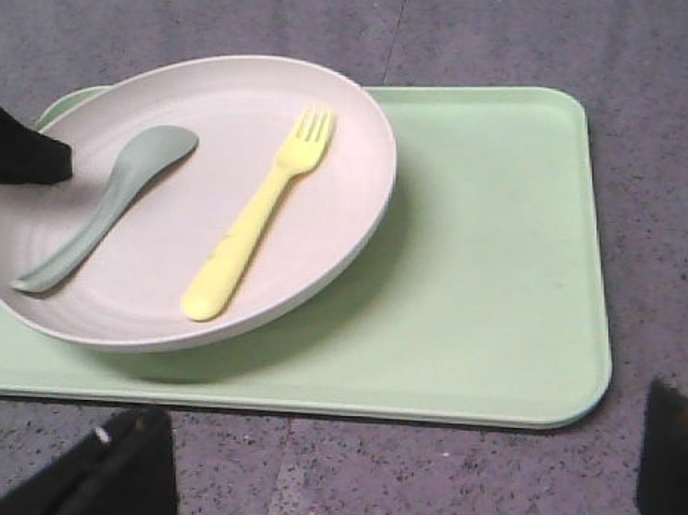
Determine how far the end effector tips are from the plate seen at (239,101). 410 millimetres.
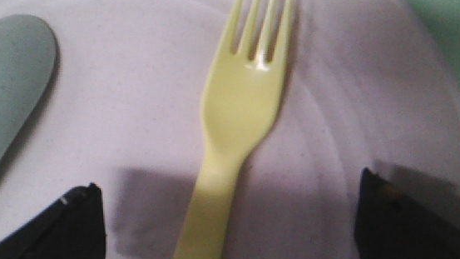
Determine how far the end effector tips are from the fork. 38 millimetres.
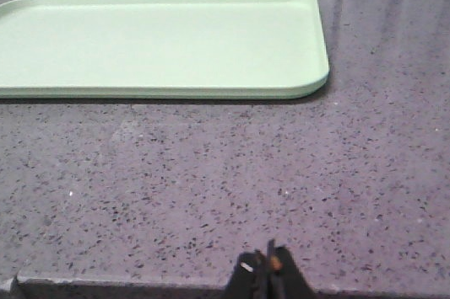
Determine how far the end effector tips are from the green tray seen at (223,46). 315 millimetres.
